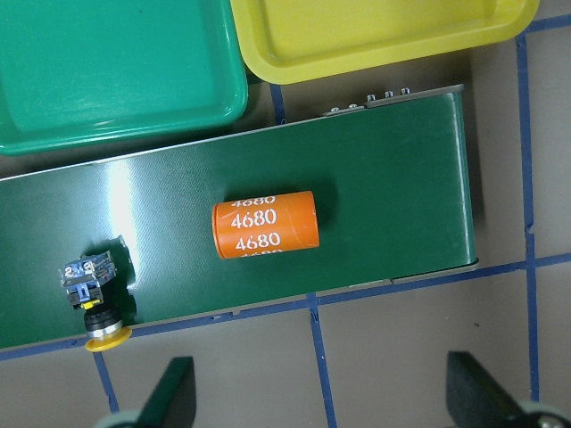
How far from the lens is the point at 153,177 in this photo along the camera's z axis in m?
0.347

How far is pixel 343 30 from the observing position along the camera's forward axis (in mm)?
384

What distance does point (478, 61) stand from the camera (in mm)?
394

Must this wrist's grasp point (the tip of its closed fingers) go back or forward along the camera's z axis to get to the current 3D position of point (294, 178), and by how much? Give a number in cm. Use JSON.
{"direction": "forward", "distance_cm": 18.8}

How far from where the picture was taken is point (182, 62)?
38.8 centimetres

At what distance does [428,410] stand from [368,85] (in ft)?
1.231

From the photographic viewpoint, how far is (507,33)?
360 mm

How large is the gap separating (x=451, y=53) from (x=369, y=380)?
0.356 meters

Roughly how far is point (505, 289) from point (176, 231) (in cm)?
35.3

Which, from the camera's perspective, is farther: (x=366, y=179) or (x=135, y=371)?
(x=135, y=371)

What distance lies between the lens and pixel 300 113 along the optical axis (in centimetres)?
40.2

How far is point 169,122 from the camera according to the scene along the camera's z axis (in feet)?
1.248

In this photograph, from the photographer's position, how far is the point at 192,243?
359 millimetres

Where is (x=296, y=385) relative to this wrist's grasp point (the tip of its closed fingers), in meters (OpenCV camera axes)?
(-0.001, 0.136, 0.312)

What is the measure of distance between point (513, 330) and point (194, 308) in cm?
35.1

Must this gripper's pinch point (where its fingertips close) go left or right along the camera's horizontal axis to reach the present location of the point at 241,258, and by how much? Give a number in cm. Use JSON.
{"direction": "left", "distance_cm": 5.2}

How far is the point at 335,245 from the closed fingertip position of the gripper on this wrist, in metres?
0.205

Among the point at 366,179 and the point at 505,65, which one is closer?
the point at 366,179

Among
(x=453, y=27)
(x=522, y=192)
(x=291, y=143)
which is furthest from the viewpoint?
(x=522, y=192)

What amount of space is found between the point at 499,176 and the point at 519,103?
0.072 meters

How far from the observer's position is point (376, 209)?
13.93 inches

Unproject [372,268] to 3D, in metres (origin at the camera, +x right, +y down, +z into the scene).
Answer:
(0.076, 0.047, 0.365)

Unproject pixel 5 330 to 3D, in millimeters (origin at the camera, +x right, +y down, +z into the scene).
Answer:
(-253, 104, 372)

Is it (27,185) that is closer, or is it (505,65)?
(27,185)

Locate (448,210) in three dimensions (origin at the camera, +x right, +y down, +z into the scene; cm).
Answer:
(13.8, -0.4, 35.5)

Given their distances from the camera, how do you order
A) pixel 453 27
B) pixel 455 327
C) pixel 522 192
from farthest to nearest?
pixel 455 327 > pixel 522 192 > pixel 453 27

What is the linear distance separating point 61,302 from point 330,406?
31.0 centimetres
